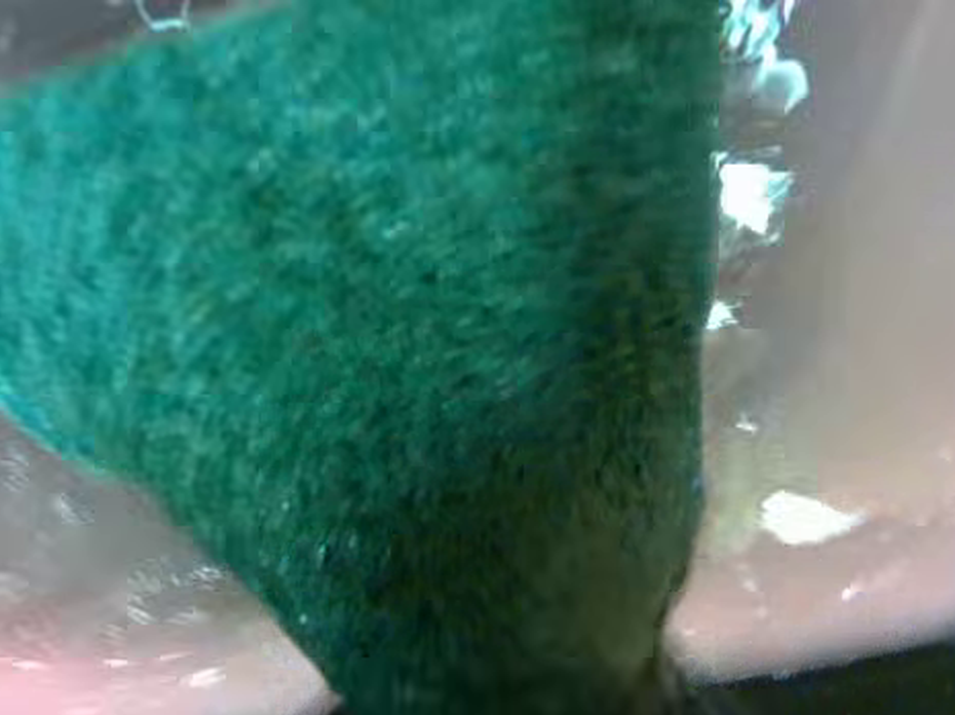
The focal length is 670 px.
1. The sponge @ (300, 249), relative to the gripper: left side or right side? Reply in plain English.
The sponge is positioned to the gripper's left.
2. how far is the sponge off the gripper line vertically in the hand cam
Reply in plain English.
In the gripper frame, the vertical correction needed to align with the sponge is 5.5 cm up.
